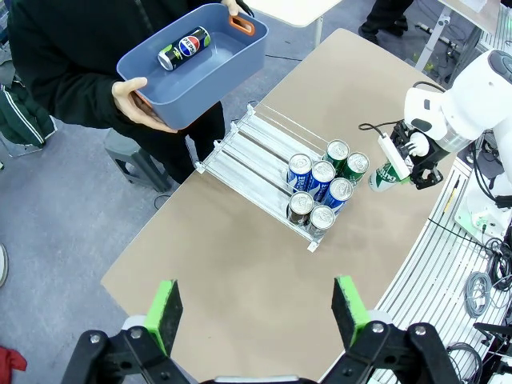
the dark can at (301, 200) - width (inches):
1.9
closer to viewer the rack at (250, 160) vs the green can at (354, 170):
green can
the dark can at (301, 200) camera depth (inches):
23.8
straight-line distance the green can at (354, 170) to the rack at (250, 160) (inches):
11.5
